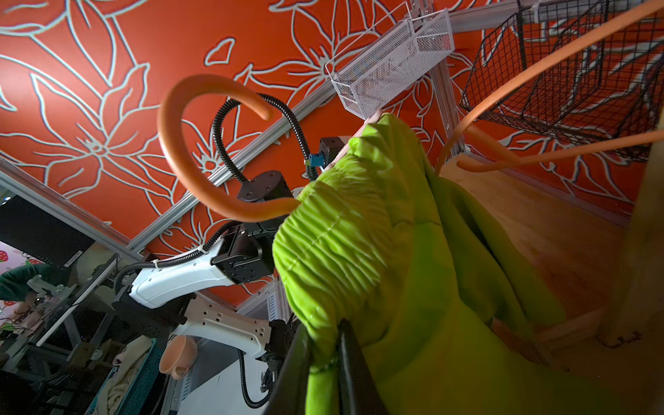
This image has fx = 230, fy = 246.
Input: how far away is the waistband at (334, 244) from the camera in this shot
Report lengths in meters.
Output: 0.092
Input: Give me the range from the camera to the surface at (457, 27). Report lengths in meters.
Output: 0.540
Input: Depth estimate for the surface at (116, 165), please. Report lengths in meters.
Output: 0.593
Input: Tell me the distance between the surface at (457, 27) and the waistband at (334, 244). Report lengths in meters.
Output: 0.671
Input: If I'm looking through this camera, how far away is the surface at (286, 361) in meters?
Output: 0.072
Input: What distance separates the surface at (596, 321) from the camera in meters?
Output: 0.365
